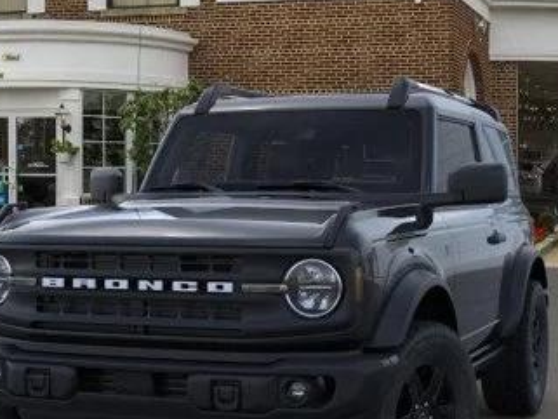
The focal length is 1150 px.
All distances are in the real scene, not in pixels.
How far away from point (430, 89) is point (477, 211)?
0.71 metres

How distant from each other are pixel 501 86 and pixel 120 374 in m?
20.7

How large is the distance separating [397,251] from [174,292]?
94cm

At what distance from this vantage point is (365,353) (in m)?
4.40

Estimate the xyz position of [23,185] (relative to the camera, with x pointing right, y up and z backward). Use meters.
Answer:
(-4.77, 0.45, -21.44)

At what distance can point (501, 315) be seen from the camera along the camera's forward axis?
21.0 ft

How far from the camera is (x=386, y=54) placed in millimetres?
21069

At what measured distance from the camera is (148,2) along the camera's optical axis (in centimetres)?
2328

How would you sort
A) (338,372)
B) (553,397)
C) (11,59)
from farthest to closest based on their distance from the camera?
(11,59) → (553,397) → (338,372)

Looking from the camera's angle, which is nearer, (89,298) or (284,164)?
(89,298)

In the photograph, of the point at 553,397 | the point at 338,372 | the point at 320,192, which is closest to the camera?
the point at 338,372

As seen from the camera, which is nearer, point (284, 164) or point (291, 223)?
point (291, 223)

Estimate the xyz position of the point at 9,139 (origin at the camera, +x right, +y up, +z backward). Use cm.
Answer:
(-500, 129, -2132)

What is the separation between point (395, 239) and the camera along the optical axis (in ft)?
15.5

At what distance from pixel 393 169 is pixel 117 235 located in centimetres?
167

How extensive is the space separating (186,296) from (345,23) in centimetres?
1739

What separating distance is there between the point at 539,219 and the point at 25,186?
9.78 meters

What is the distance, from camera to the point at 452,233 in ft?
18.2

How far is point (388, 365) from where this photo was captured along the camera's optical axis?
4.34m

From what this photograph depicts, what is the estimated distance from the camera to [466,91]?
22463 mm

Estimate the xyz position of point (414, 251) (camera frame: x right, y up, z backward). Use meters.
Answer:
(0.58, -0.18, -4.90)

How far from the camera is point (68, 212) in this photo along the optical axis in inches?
198
